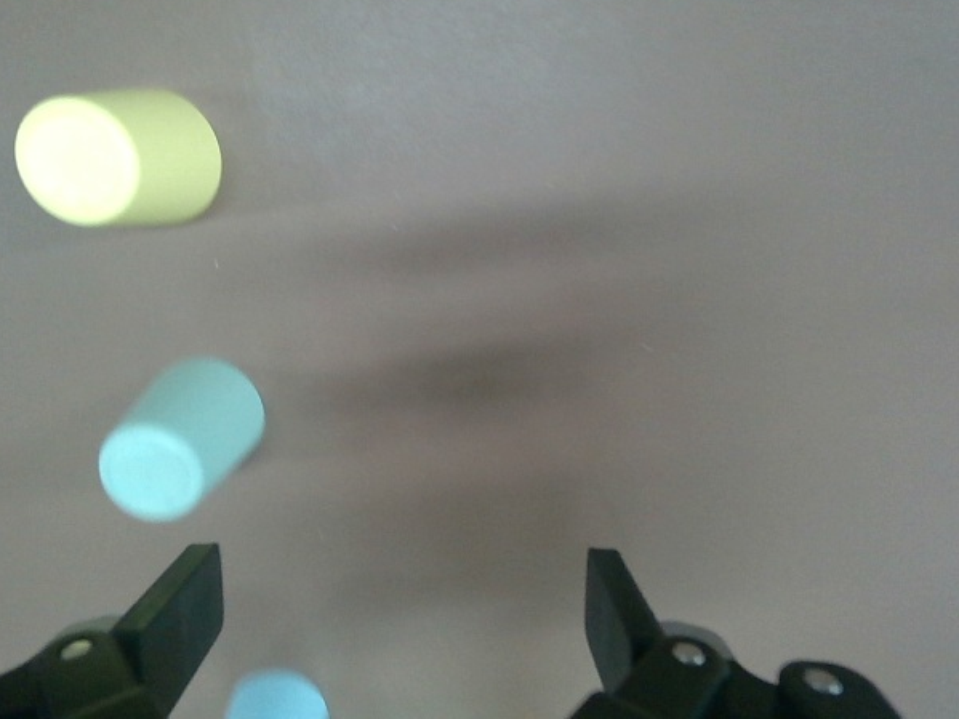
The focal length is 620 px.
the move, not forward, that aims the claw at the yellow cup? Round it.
5 inches to the left, 5 inches up
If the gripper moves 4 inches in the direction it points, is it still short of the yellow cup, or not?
yes
